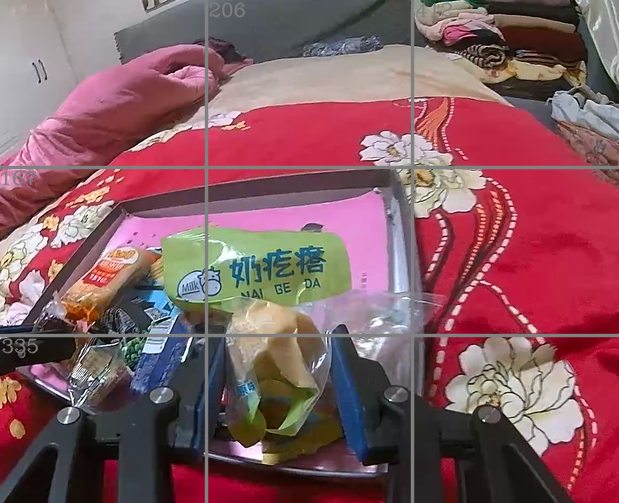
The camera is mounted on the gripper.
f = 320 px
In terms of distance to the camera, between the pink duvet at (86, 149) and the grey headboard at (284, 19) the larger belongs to the grey headboard.
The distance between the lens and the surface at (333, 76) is 86.0 centimeters.
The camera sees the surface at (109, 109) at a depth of 61.6 centimeters.
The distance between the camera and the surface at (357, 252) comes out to 22.2 centimeters.
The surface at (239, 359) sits 9.9 centimeters from the camera.
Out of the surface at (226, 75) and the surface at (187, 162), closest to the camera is the surface at (187, 162).
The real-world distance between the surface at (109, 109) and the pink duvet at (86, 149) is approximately 11.4 centimeters.
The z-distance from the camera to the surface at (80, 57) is 186.0 centimeters.
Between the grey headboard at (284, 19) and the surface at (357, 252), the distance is 196.8 centimeters.
